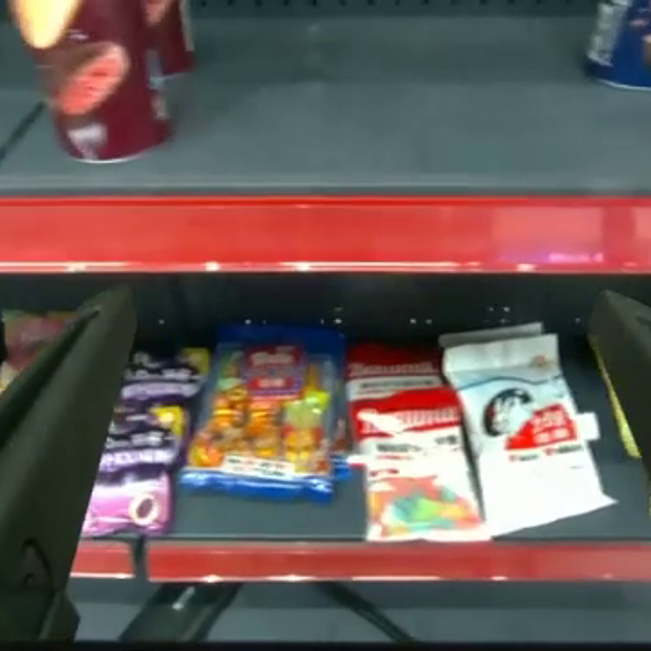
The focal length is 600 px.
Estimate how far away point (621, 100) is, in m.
0.396
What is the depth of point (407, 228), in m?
0.317
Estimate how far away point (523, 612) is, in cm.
94.1
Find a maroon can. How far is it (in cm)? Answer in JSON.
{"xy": [84, 35], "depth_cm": 29.6}
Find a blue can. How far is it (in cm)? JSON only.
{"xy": [646, 33], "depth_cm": 38.8}
